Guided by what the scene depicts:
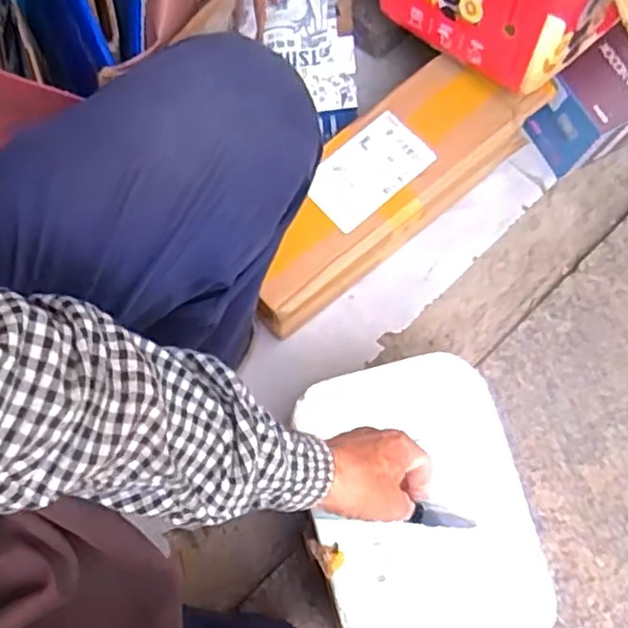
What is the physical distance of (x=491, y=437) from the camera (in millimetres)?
642

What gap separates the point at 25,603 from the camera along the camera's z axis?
38.4 centimetres

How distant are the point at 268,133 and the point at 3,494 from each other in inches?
8.76

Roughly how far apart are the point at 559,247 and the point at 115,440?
63.1 centimetres

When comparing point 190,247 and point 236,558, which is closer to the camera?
point 190,247

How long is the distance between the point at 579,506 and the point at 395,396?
24.7 cm

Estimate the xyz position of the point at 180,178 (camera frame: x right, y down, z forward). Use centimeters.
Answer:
(-7.2, -7.3, 36.5)

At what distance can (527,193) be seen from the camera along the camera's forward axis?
80.0cm

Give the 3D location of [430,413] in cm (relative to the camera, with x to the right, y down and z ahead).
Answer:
(10.9, 9.4, 64.6)

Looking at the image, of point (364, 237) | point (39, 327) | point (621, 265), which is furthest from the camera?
point (621, 265)

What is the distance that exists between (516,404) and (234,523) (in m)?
0.34

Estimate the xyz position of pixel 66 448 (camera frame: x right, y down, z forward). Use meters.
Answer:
(-0.115, 0.063, 0.307)

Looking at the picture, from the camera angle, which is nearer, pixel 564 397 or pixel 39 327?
pixel 39 327

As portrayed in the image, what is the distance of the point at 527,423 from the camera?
0.75m

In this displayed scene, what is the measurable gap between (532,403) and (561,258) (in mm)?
172

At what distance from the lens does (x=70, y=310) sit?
31.8cm

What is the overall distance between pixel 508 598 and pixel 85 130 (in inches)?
19.99

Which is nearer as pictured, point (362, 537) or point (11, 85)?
point (11, 85)

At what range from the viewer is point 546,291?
2.590 ft

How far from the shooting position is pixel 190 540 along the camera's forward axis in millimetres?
727

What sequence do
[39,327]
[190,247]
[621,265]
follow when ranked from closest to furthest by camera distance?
[39,327] → [190,247] → [621,265]

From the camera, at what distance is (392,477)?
1.549 ft

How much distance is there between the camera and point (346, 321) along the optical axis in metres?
0.77
